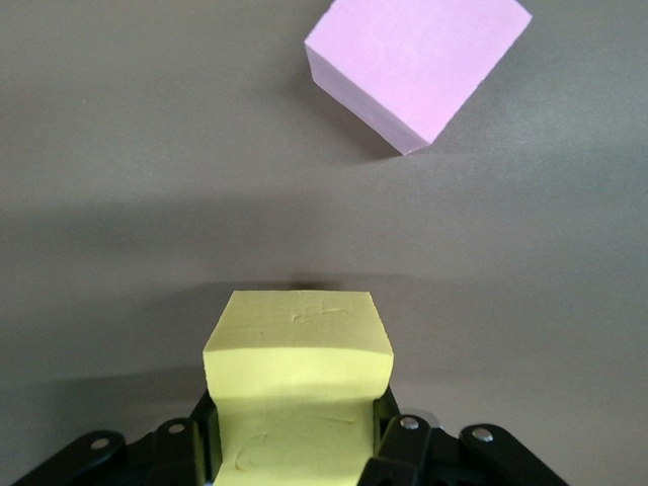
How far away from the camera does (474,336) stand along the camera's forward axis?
228 millimetres

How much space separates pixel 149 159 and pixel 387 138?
12.9 centimetres

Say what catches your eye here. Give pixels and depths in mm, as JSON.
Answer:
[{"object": "yellow cube", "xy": [299, 380], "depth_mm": 127}]

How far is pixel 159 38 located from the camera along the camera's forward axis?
0.20 m

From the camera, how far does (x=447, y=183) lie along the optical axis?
0.21 m

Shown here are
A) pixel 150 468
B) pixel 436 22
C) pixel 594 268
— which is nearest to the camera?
pixel 150 468

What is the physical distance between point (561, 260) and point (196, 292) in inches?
8.19

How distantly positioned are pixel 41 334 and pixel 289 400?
186mm

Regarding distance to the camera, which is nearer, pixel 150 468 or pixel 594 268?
pixel 150 468

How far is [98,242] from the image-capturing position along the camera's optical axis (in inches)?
8.67

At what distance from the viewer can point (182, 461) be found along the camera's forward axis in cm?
9.4

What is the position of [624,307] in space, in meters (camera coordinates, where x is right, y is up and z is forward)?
(0.172, -0.036, 0.224)

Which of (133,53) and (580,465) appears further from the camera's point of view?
(580,465)

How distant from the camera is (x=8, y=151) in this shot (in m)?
0.21

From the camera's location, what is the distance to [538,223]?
217 millimetres

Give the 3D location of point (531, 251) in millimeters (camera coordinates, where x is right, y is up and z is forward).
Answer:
(115, -4, 219)

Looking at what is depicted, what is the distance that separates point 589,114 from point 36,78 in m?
0.29

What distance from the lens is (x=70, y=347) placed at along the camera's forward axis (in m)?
0.23
